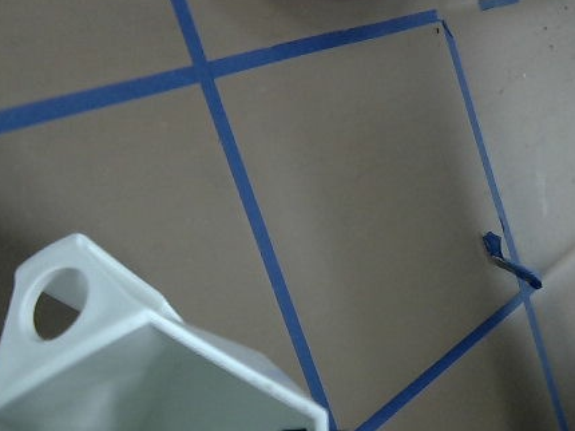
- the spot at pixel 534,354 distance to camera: 52.4 cm
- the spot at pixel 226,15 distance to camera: 35.7 cm
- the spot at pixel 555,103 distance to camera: 59.7 cm
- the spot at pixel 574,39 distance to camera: 63.8 cm
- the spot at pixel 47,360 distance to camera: 17.7 cm
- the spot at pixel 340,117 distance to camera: 40.7 cm
